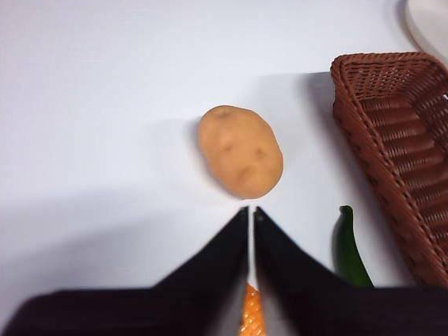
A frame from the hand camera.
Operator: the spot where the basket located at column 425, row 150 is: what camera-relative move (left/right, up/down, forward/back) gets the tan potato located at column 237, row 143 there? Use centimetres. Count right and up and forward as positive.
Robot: 22.6, -0.7, 13.9
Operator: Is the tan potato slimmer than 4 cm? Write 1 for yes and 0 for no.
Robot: 0
